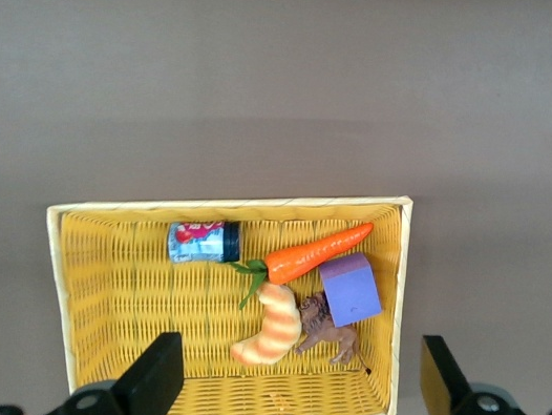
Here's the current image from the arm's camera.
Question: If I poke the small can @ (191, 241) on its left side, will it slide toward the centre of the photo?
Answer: yes

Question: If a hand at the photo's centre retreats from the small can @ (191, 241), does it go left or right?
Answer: right

